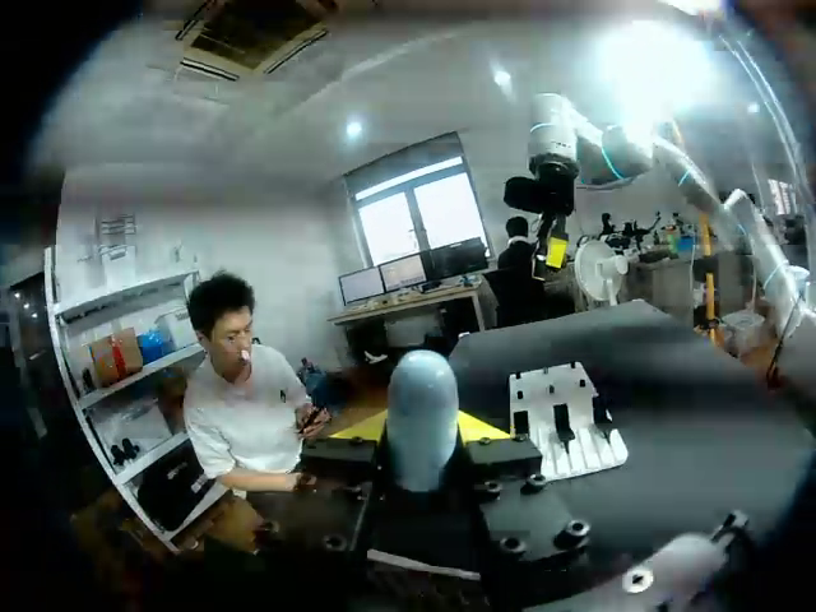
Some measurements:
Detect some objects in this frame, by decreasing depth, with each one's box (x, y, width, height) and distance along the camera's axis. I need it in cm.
- computer monitor: [339, 266, 46, 39]; 310.9 cm
- computer monitor: [380, 254, 47, 38]; 298.2 cm
- computer monitor: [426, 237, 62, 43]; 273.5 cm
- wooden desk: [328, 279, 159, 53]; 239.0 cm
- white electric fan: [574, 240, 55, 65]; 114.9 cm

